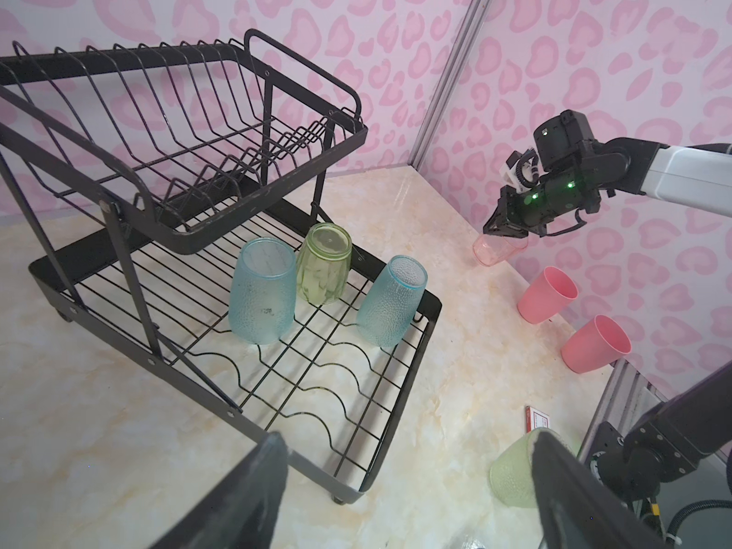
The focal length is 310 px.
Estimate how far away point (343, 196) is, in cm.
69.1
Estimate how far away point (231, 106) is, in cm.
51.4
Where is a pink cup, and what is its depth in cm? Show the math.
Pixel: (600, 343)
Edge pixels: (570, 368), (621, 327)
Size in pixels = sqrt((621 - 570)^2 + (368 - 327)^2) = 65 px
Real size ≈ 12.2 cm
Depth = focal length * real size / size in pixels = 310 * 12.2 / 65 = 58.2 cm
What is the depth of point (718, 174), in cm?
32.2
